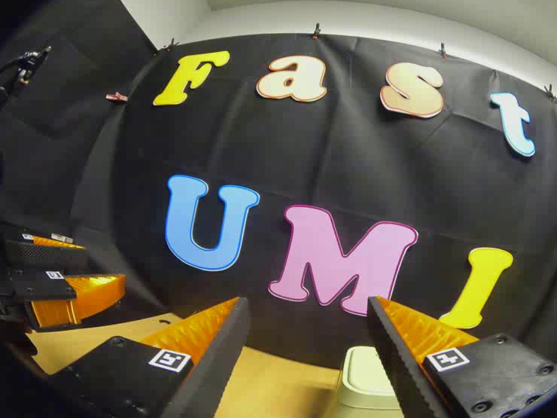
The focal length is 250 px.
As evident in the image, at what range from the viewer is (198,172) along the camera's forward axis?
686mm

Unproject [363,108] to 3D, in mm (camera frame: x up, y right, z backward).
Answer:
(320, 233, -592)

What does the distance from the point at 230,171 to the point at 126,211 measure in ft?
1.310

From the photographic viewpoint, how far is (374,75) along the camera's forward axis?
599mm

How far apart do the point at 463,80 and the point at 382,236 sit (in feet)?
2.112

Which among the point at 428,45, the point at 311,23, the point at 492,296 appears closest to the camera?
the point at 492,296

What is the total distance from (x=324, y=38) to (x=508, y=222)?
92.7 cm

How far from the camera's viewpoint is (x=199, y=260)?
0.691 meters

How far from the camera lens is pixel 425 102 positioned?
21.13 inches

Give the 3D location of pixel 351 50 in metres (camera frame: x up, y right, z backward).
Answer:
(0.617, 0.234, -0.634)

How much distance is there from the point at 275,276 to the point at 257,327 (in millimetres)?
234

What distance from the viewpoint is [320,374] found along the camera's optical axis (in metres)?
0.591

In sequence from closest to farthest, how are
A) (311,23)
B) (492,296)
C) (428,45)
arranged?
(492,296)
(428,45)
(311,23)

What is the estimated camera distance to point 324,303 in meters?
0.596

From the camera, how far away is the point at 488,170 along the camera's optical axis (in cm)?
46.1

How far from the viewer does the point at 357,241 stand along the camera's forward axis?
56.8 centimetres

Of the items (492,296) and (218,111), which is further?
(218,111)

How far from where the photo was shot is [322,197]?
60.0cm

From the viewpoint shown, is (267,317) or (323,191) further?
(267,317)

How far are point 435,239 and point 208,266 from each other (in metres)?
0.631

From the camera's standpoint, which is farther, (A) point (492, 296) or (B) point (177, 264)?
(B) point (177, 264)

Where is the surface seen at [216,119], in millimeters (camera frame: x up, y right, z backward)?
(312, -201, -693)

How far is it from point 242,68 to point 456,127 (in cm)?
71.8
